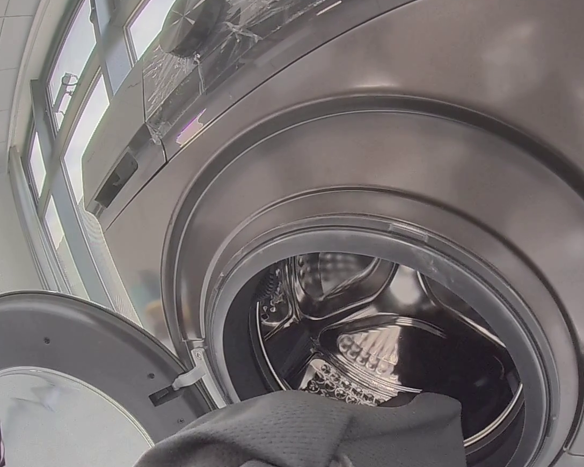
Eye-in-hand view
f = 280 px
point <102, 320> camera distance - 10.6 in
point <101, 294> distance from lens - 86.5 in
distance between point <232, 151> and point <165, 242> - 5.2 in
point <457, 267> depth value - 5.5 in
